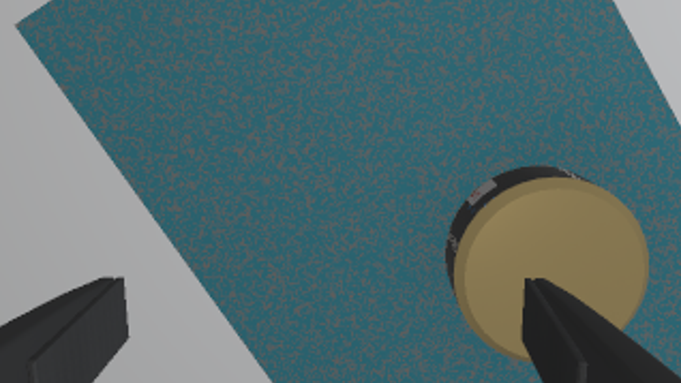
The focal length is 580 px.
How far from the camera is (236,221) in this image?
0.28m

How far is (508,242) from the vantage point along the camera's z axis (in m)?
0.24

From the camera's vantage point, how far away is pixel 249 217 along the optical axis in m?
0.28

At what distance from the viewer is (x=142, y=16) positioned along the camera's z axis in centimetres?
26.3

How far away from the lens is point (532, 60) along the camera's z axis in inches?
10.24

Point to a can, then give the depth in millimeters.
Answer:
(542, 242), 243 millimeters

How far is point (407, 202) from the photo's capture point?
0.28 metres
